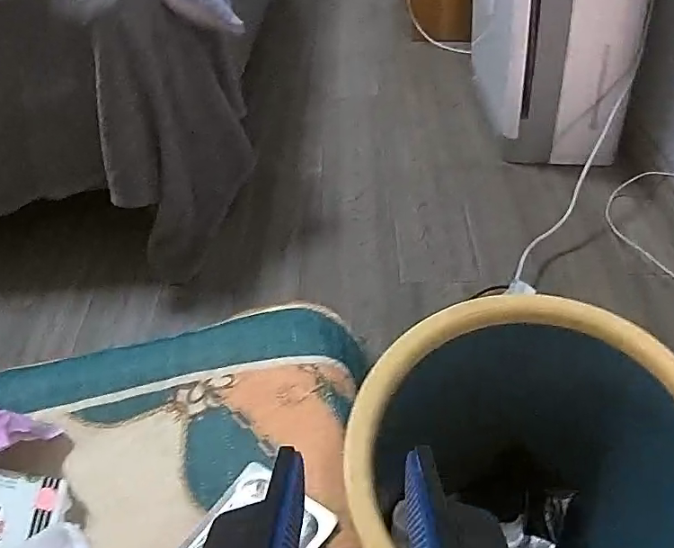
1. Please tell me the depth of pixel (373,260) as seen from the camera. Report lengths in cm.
In camera coordinates, pixel (373,260) has a depth of 81.5 cm.
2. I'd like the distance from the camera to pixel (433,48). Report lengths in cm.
Looking through the camera, pixel (433,48) is about 141.1 cm away.
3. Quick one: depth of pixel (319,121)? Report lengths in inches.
The z-distance from the camera to pixel (319,121) is 44.6 in.
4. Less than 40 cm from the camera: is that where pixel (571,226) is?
No
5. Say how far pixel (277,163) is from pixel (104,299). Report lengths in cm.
The direct distance between pixel (277,163) and pixel (104,299) works out to 41.3 cm.
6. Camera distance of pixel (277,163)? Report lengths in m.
From the viewpoint of this photo, pixel (277,163) is 1.029 m away.
